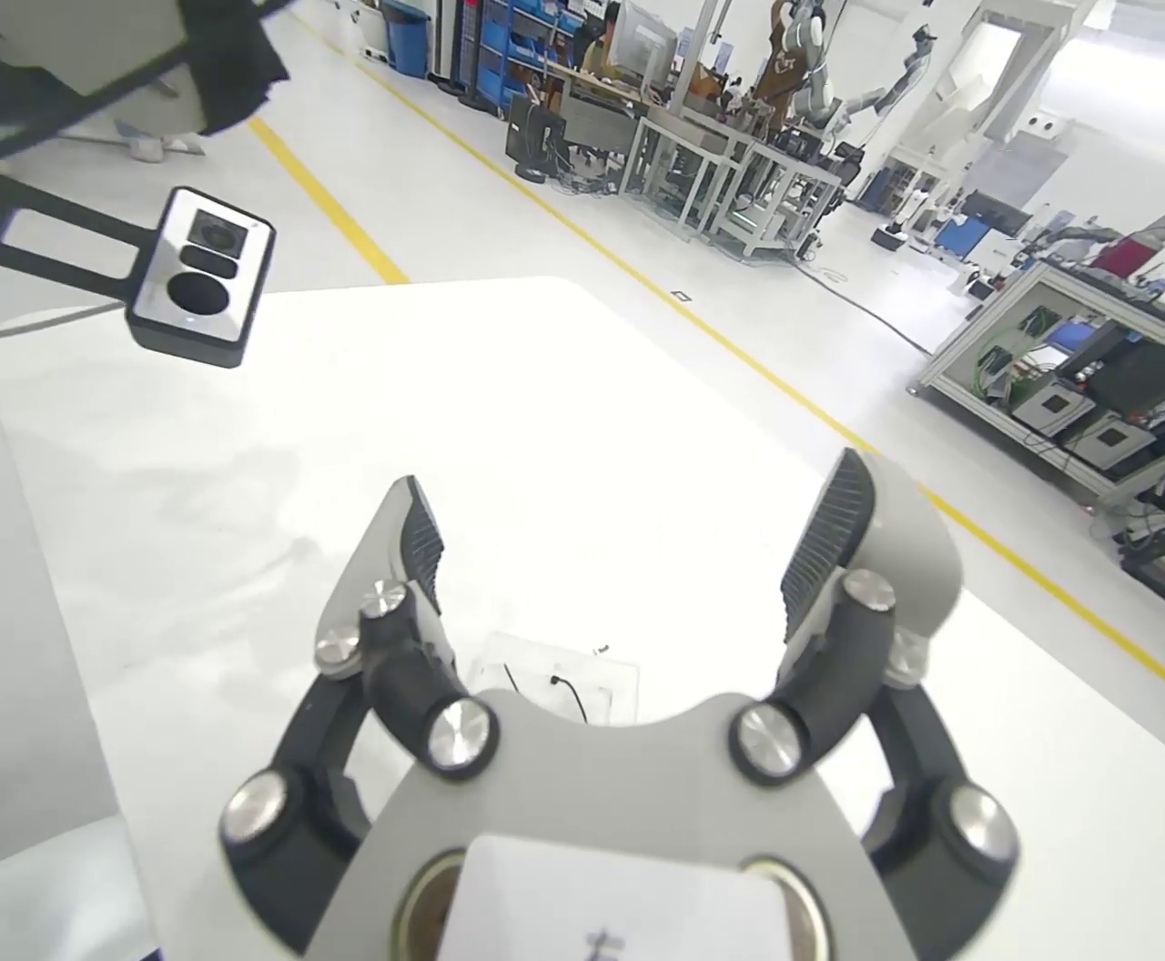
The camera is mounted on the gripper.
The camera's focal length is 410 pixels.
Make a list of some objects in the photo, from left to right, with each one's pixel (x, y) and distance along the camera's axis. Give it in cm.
blue trash bin: [407, 25]; 382.9 cm
blue plastic bin: [491, 85]; 406.4 cm
blue plastic bin: [494, 36]; 385.3 cm
blue storage shelf: [516, 33]; 387.7 cm
blue plastic bin: [522, 49]; 386.2 cm
black computer tower: [535, 134]; 319.7 cm
clear plastic box: [567, 683]; 26.0 cm
computer monitor: [643, 45]; 336.7 cm
metal frame workbench: [655, 144]; 372.4 cm
metal frame workbench: [792, 196]; 376.9 cm
metal frame workbench: [1047, 284]; 226.5 cm

